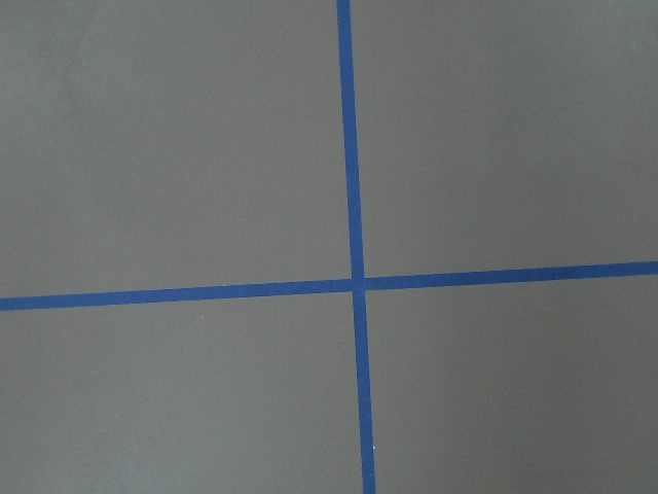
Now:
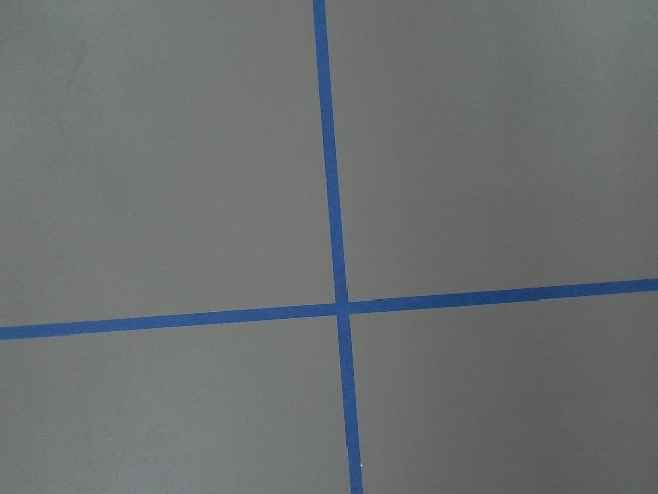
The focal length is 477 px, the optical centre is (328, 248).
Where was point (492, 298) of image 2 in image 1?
[514, 277]
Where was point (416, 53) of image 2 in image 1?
[442, 18]
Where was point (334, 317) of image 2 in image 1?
[350, 293]
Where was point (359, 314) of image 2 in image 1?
[375, 291]
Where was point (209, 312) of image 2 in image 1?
[219, 286]
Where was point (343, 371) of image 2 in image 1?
[358, 349]
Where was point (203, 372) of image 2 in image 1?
[212, 348]
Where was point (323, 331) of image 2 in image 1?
[337, 308]
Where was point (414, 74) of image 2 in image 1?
[439, 40]
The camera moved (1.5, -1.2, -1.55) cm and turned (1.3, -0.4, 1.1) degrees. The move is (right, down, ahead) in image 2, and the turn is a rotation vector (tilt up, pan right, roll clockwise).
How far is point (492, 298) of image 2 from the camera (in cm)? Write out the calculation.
In image 1: (514, 277)
Lens distortion: small
Without the rotation = (514, 277) rotated by (-1.3, 0.4, -1.1) degrees = (519, 284)
Disparity in x = 519 - 492 = 27 px
Pixels from centre = 519 - 328 = 191 px
Depth = (focal length × move right - pixels from centre × move ahead) / disparity = (477 × 1.5 - 191 × (-1.55)) / 27 = (715.5 - (-296.05)) / 27 = 1011.55 / 27 = 37.5 cm
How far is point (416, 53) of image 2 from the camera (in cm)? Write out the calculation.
In image 1: (442, 18)
Lens distortion: small
Without the rotation = (442, 18) rotated by (-1.3, 0.4, -1.1) degrees = (440, 29)
Disparity in x = 440 - 416 = 24 px
Pixels from centre = 440 - 328 = 112 px
Depth = (focal length × move right - pixels from centre × move ahead) / disparity = (477 × 1.5 - 112 × (-1.55)) / 24 = (715.5 - (-173.6)) / 24 = 889.1 / 24 = 37.0 cm
